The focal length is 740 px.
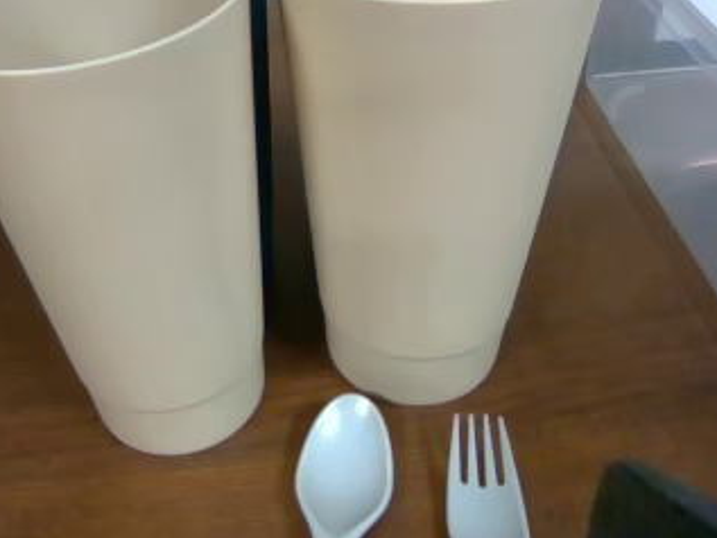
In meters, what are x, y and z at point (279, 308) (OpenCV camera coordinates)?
(-0.036, 0.018, 0.330)

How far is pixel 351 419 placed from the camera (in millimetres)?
270

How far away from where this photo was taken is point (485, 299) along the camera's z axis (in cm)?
25.8

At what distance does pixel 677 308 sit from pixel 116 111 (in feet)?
0.847

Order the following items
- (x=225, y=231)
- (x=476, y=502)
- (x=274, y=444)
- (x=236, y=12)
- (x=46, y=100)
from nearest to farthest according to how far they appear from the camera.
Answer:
(x=46, y=100) < (x=236, y=12) < (x=225, y=231) < (x=476, y=502) < (x=274, y=444)

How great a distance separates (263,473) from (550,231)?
185mm

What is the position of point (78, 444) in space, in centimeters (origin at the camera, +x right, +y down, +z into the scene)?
(-10.9, 6.9, 27.6)

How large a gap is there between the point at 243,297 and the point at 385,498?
0.275ft

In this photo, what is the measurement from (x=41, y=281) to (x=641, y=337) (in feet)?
0.774

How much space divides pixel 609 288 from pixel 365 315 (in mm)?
131

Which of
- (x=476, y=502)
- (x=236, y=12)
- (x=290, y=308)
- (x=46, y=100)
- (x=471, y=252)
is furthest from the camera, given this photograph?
(x=290, y=308)

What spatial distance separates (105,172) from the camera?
17.4cm

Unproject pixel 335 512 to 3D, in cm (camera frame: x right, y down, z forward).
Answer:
(-0.8, 8.1, 25.0)

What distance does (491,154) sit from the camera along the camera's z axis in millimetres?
208

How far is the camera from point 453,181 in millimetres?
212

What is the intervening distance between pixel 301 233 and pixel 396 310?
0.415ft

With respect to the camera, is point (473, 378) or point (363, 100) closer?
point (363, 100)

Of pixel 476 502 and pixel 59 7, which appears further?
pixel 476 502

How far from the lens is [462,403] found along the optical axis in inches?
11.51

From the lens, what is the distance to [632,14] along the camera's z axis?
0.320m

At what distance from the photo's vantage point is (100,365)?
0.770ft

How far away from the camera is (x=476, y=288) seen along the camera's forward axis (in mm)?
250

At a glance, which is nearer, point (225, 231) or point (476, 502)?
point (225, 231)
